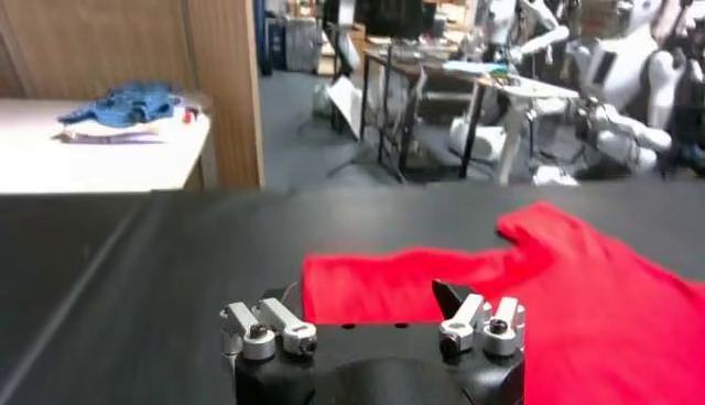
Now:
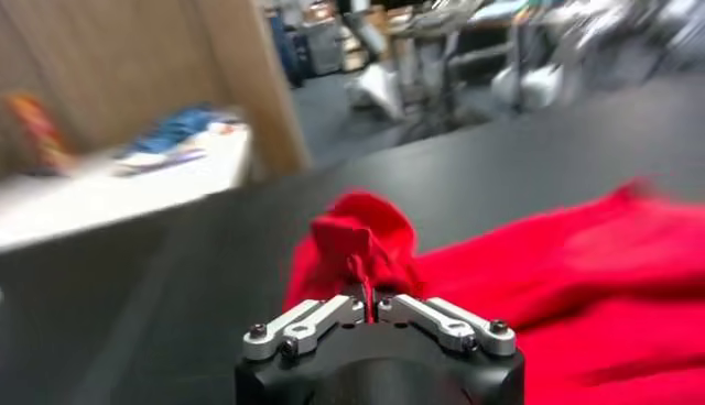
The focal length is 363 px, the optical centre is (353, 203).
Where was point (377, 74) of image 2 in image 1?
[346, 89]
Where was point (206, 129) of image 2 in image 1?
[168, 113]
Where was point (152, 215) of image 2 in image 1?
[94, 197]
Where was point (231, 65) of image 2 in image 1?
[207, 51]
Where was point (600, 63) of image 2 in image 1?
[539, 135]
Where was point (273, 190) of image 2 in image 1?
[228, 203]
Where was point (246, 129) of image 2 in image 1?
[208, 121]
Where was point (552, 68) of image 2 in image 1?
[500, 131]
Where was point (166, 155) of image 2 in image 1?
[117, 131]
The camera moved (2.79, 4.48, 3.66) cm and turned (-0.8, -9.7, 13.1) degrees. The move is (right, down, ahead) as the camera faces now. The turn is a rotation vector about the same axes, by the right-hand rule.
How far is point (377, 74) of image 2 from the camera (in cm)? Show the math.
Same point in image 1: (346, 89)
Lens distortion: small
With the camera's turn undone = (346, 89) rotated by (0.8, 9.7, -13.1) degrees = (381, 80)
Parallax in y = 80 - 74 = 6 px, too small to triangulate
Depth by eye ≈ 324.6 cm
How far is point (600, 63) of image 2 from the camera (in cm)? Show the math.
Same point in image 1: (539, 135)
Lens distortion: small
With the camera's turn undone = (539, 135) rotated by (0.8, 9.7, -13.1) degrees = (601, 70)
Parallax in y = 70 - 63 = 7 px, too small to triangulate
Depth by eye ≈ 320.8 cm
